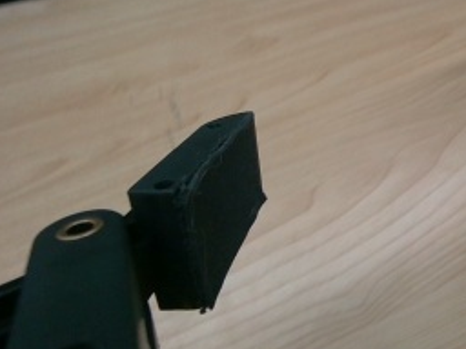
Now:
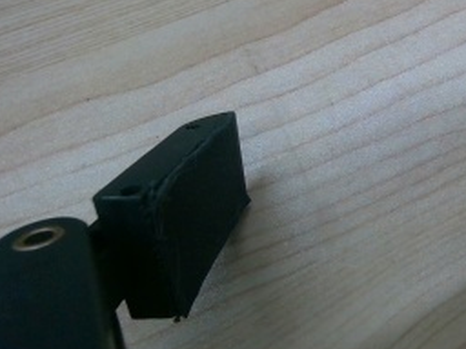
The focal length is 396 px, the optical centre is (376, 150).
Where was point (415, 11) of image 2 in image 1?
[317, 231]
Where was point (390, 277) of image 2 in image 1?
out of view
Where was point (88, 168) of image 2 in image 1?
hidden
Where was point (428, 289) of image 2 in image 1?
out of view
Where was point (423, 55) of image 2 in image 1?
[317, 261]
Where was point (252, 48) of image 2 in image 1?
hidden
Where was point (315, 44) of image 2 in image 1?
[253, 256]
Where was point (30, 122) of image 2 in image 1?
hidden
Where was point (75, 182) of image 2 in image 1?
out of view
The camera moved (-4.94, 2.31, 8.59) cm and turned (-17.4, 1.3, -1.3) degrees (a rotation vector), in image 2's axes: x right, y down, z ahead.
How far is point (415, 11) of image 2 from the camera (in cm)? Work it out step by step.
Same point in image 1: (317, 231)
Lens distortion: small
Corrected for the turn = (317, 231) rotated by (17.4, -1.3, 1.3) degrees = (308, 108)
Parallax in x = 308 - 415 = -107 px
Pixels from centre = 308 - 376 = -68 px
Depth = (focal length × move right - pixels from centre × move ahead) / parallax = (396 × (-4.94) - (-68) × 8.59) / (-107) = (-1956.24 - (-584.12)) / (-107) = -1372.12 / (-107) = 12.8 cm
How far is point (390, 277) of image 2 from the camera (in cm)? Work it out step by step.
Same point in image 1: out of view, so can't triangulate
Depth by eye ≈ 9.7 cm
